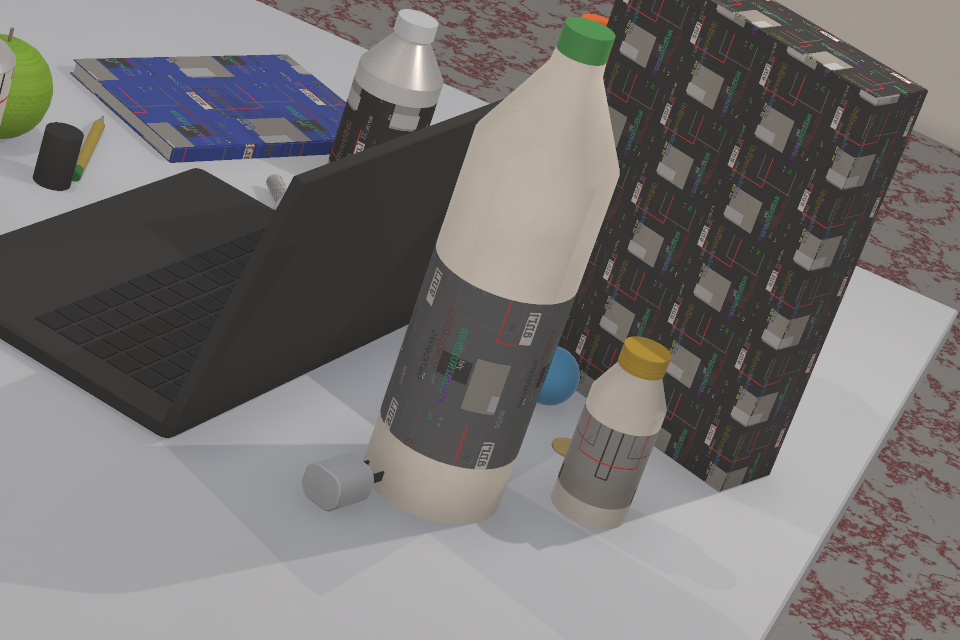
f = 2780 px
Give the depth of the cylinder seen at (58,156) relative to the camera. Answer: 6.2 ft
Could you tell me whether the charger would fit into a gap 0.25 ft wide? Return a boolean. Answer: true
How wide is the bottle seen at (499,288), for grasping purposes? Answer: 0.3 ft
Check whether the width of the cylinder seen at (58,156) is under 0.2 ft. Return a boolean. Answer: true
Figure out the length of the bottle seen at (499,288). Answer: 1.0 ft
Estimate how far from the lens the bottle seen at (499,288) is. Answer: 5.2 ft
